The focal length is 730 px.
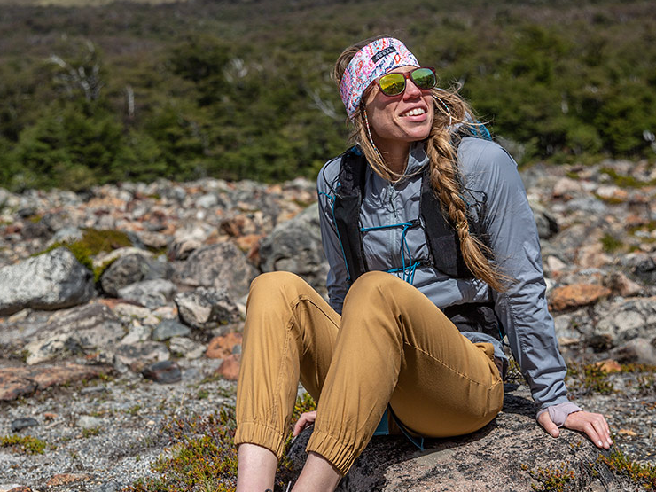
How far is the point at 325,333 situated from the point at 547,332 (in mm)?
824

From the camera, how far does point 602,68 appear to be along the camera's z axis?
2825cm

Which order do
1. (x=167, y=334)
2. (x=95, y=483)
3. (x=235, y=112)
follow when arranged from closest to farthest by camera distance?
(x=95, y=483) → (x=167, y=334) → (x=235, y=112)

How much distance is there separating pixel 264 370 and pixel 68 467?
6.30ft

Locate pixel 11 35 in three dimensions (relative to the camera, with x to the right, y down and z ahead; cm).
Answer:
(-2887, -1926, 6449)

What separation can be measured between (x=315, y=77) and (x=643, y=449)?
27.8 m

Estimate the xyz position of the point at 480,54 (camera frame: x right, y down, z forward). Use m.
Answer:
(6.57, -8.34, 32.56)

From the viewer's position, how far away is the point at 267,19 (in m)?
68.7

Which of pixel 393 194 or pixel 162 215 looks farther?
pixel 162 215

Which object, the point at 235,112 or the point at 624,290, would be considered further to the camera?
the point at 235,112

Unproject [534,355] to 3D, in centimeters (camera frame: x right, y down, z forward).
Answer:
(77, 41, 281)

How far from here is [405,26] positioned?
171 feet

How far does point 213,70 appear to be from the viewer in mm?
32881

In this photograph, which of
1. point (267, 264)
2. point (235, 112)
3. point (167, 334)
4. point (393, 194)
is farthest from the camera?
point (235, 112)

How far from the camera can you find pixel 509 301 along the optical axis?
111 inches

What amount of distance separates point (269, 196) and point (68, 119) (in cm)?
819

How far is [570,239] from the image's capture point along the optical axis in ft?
32.4

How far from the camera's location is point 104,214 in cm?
1311

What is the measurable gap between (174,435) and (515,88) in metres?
23.1

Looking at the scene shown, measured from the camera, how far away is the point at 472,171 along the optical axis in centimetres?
281

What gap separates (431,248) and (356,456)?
0.86 metres

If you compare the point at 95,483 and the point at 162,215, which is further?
the point at 162,215

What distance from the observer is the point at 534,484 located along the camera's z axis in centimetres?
285
